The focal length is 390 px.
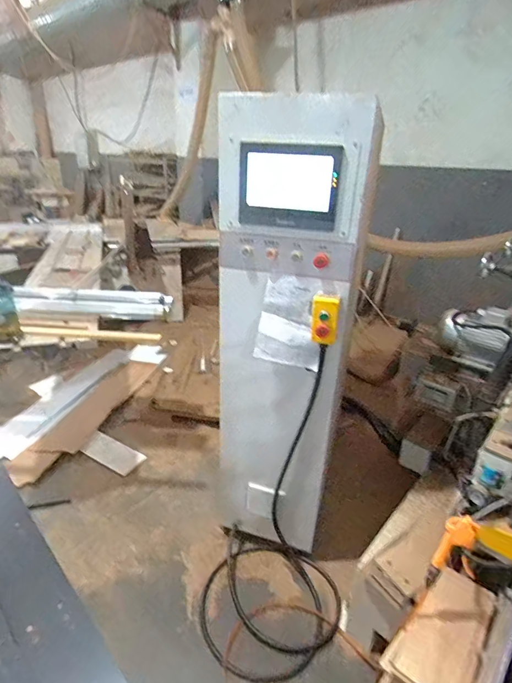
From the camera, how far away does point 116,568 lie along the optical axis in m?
1.514

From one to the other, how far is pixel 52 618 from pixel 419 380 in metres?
1.276

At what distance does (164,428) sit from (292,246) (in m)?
1.548

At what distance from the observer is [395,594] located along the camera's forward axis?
1104mm

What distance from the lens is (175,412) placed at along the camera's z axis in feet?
7.390

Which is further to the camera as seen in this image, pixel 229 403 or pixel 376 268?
pixel 376 268

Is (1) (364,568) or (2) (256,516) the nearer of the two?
(1) (364,568)

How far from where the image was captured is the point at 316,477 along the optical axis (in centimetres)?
155.9

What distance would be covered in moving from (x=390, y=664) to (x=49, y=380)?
8.140ft

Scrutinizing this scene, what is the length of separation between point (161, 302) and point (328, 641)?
4.628 ft

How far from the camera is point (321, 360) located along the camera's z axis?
120.8 centimetres

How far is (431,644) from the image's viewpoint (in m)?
0.830

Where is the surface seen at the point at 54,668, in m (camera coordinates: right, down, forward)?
(-0.391, 0.633, 0.758)

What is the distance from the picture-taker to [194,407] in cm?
229.0

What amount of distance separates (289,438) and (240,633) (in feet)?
2.231

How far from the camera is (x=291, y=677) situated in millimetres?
1234

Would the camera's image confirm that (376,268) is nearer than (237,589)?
No

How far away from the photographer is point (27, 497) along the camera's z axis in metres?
1.815

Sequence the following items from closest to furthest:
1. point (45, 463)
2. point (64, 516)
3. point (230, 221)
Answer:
point (230, 221) < point (64, 516) < point (45, 463)

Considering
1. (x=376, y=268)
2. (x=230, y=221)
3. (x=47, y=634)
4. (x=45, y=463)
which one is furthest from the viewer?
(x=376, y=268)

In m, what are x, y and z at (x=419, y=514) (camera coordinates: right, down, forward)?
(0.595, 0.627, 1.420)

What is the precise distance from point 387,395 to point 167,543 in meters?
1.731

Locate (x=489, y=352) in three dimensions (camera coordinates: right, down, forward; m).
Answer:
(0.782, 0.038, 1.311)
